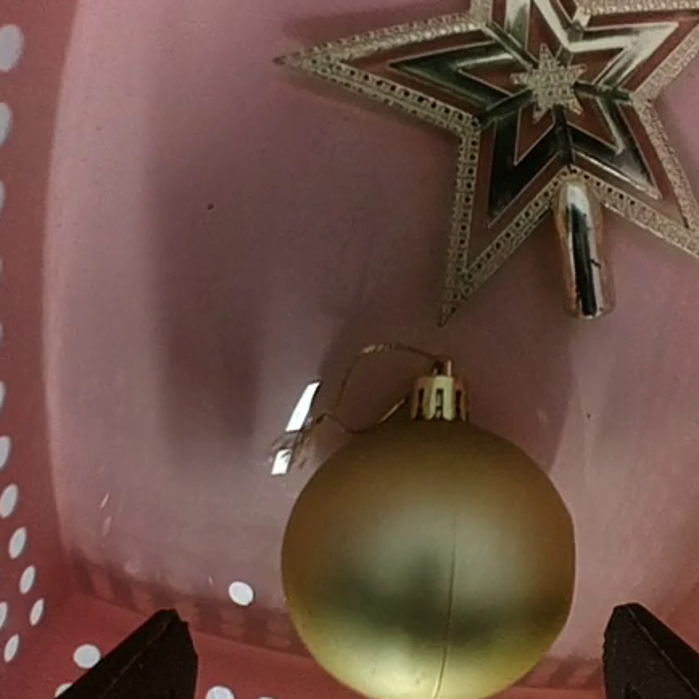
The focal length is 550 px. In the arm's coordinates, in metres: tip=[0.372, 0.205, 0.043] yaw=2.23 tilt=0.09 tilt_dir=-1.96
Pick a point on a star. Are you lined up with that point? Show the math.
Star: pixel (545, 79)
Where the gripper would land: (399, 645)
Error right in the image ≈ 0.027 m
Error up in the image ≈ 0.097 m
Image right, in the arm's axes = (cos(yaw), sin(yaw)) = (cos(2.23), sin(2.23)) = (-0.612, 0.790)
Image up, in the arm's axes = (-sin(yaw), cos(yaw)) = (-0.790, -0.612)
Move = error right × image right + error up × image up = 0.027 × (-0.612, 0.790) + 0.097 × (-0.790, -0.612) = (-0.093, -0.038) m
New position = tip + move = (0.372, 0.205) + (-0.093, -0.038) = (0.279, 0.167) m
Distance to move = √((-0.093)² + (-0.038)²) = 0.100 m
Lined up (within 0.02 m)? 0.100 ≥ 0.02, so no
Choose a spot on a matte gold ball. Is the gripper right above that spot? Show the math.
Matte gold ball: pixel (430, 546)
Where the gripper would land: (399, 645)
Error right in the image ≈ 0.006 m
Error up in the image ≈ 0.024 m
Image right, in the arm's axes = (cos(yaw), sin(yaw)) = (cos(2.23), sin(2.23)) = (-0.612, 0.790)
Image up, in the arm's axes = (-sin(yaw), cos(yaw)) = (-0.790, -0.612)
Move = error right × image right + error up × image up = 0.006 × (-0.612, 0.790) + 0.024 × (-0.790, -0.612) = (-0.023, -0.010) m
New position = tip + move = (0.372, 0.205) + (-0.023, -0.010) = (0.349, 0.195) m
Distance to move = √((-0.023)² + (-0.010)²) = 0.025 m
Lined up (within 0.02 m)? 0.025 ≥ 0.02, so no
